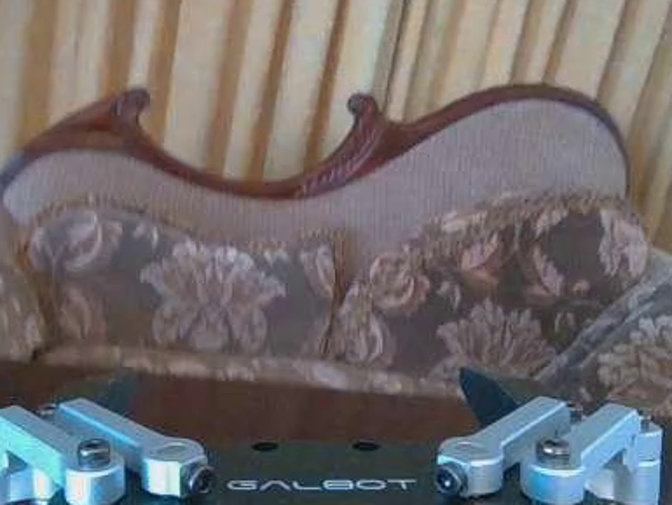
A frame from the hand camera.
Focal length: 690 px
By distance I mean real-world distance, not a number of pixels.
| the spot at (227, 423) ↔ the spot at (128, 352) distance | 93.9 cm |
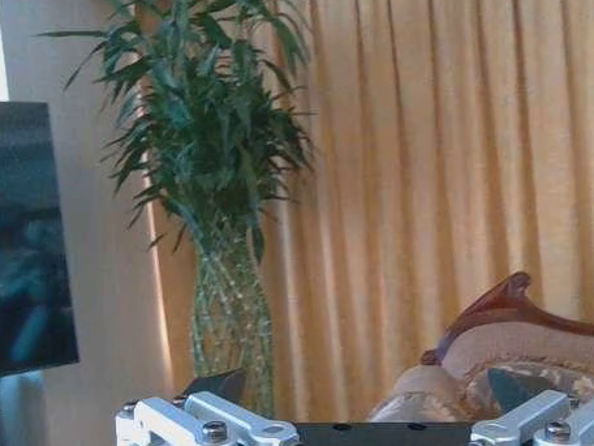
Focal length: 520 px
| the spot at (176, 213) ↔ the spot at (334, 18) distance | 120.0 cm |
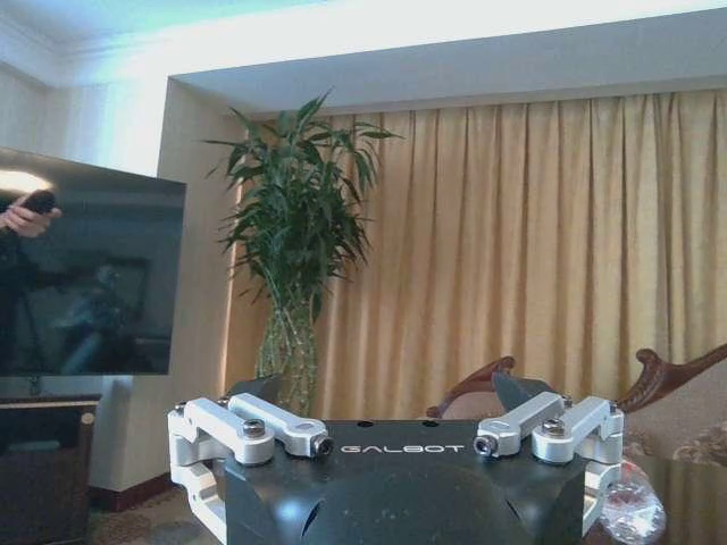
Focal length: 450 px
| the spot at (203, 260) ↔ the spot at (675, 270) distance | 263.5 cm |
